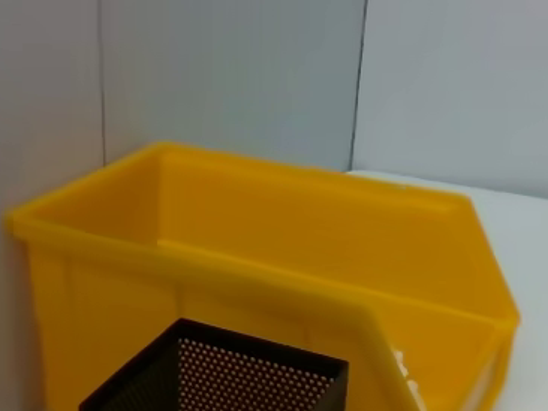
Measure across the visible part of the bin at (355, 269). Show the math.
True size ≈ 24.6 cm
Edge pixels: (20, 208), (489, 407)
Size in pixels = √((489 − 20)² + (407 − 208)²) = 509 px
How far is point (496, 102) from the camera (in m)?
0.80
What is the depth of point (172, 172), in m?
0.53
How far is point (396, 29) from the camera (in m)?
0.81
